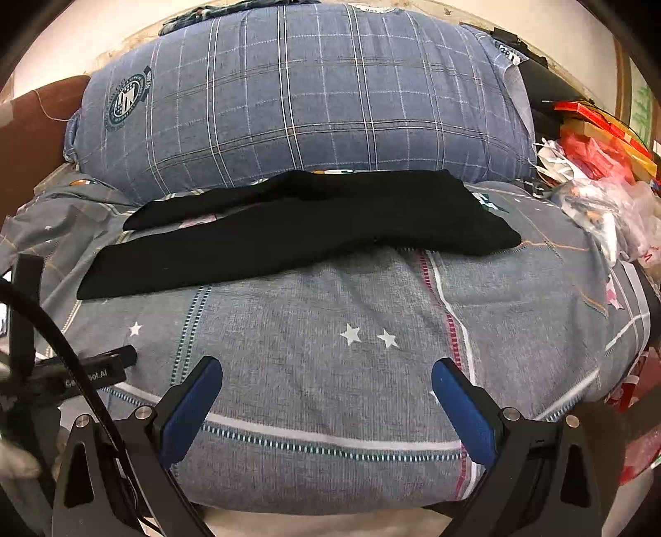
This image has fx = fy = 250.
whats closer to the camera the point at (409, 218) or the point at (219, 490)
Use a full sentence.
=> Between the point at (409, 218) and the point at (219, 490), the one that comes first in depth is the point at (219, 490).
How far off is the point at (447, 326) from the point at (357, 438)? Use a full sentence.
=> Between the point at (357, 438) and the point at (447, 326), the distance is 4.6 inches.
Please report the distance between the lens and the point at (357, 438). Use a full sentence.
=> Along the camera's viewing axis, the point at (357, 438) is 5.8 inches out.
